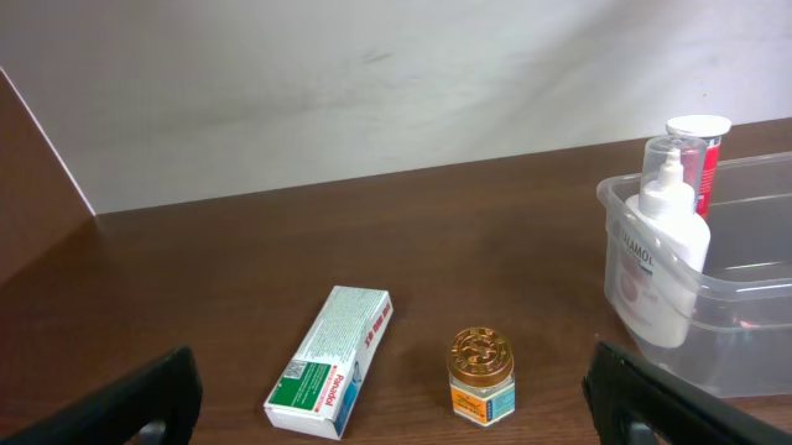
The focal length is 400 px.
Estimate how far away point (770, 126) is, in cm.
55.6
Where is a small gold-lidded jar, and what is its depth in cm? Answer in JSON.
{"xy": [479, 352], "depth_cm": 24.0}
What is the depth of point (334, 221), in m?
0.519
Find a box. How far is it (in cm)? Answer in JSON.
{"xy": [309, 403], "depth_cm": 25.1}
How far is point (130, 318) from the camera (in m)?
0.410
